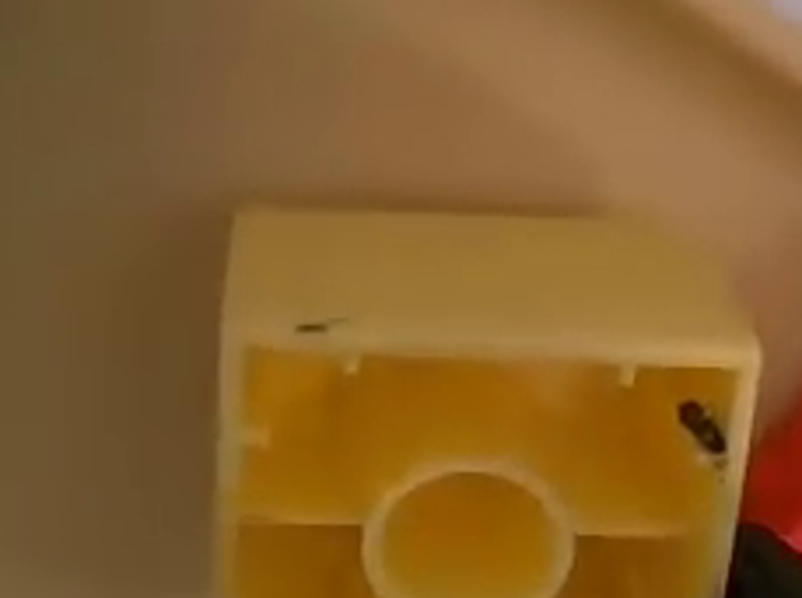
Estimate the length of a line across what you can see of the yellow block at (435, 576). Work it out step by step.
Real size ≈ 3.1 cm
Edges: (223, 571), (720, 584)
Apparent size = √((720 − 223)² + (584 − 571)²) = 497 px
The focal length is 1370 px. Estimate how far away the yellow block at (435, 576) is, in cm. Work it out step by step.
Depth = focal length × real size ÷ apparent size = 1370 × 3.1 ÷ 497 = 8.5 cm
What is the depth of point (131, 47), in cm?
10.2
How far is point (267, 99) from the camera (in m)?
0.103
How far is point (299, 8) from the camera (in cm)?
10.0
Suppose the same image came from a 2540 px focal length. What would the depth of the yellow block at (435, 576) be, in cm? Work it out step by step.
Depth = focal length × real size ÷ apparent size = 2540 × 3.1 ÷ 497 = 15.8 cm
